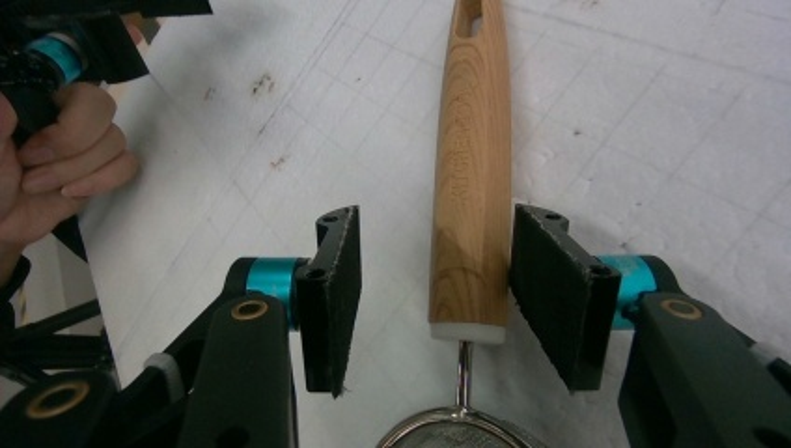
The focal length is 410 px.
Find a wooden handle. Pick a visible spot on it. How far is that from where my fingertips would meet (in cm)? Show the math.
Where the fingertips would meet: at (427, 247), depth ≈ 11.2 cm
Wooden handle: at (471, 245), depth ≈ 11.1 cm
Ahead = object depth - fingertip depth = 11.1 - 11.2 = -0.1 cm
Right of the fingertips ≈ 1.2 cm
Down from the fingertips ≈ -0.1 cm
Straight-line distance = √(ahead² + right² + down²) = √((-0.1)² + 1.2² + (-0.1)²) = 1.2 cm
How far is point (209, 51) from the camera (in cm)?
26.7
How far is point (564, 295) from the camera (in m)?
0.07
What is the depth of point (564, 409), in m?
0.10
